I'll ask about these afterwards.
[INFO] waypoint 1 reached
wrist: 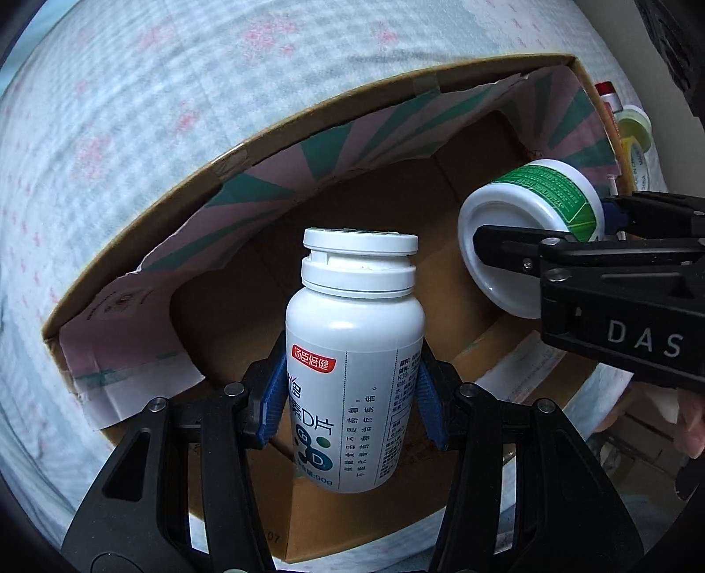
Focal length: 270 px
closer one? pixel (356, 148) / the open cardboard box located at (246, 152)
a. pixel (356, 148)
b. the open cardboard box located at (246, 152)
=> b.
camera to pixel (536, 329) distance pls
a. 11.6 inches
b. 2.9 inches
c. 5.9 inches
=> c.
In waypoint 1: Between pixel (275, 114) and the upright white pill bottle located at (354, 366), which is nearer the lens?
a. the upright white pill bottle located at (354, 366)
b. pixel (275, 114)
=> a.
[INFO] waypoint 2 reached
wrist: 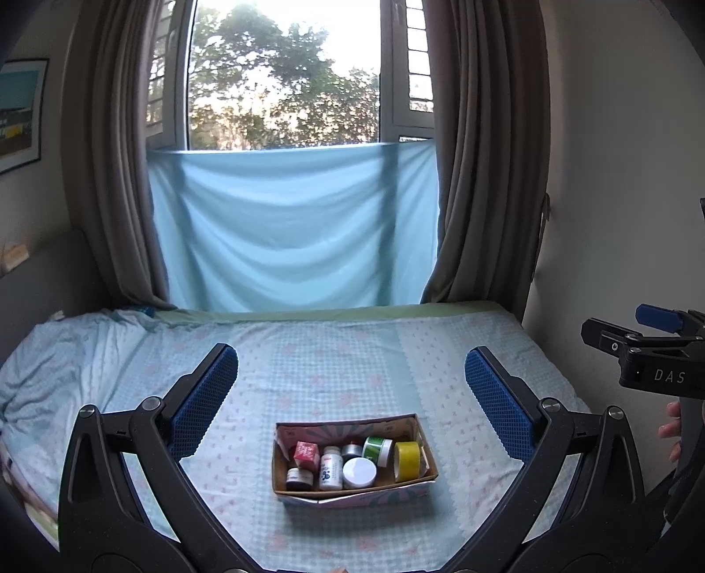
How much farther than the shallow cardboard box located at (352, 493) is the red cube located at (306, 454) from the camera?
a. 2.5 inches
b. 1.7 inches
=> a.
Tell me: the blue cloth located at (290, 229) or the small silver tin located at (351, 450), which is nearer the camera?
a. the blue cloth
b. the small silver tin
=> b.
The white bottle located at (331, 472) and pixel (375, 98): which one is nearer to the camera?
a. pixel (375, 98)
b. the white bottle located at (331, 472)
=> b.
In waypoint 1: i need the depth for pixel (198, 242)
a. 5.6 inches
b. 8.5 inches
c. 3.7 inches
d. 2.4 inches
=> c.
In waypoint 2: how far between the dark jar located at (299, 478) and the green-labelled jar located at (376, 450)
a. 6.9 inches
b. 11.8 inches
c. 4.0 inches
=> a.
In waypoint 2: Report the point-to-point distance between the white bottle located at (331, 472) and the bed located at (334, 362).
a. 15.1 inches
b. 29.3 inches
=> a.
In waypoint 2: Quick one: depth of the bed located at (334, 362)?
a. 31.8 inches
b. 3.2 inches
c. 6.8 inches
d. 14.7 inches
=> a.
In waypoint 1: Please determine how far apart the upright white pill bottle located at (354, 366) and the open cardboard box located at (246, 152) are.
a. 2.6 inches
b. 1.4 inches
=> a.
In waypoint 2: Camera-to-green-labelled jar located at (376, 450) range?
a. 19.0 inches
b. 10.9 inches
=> a.
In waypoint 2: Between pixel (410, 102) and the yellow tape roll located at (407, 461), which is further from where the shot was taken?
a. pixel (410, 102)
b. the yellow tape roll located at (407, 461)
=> a.
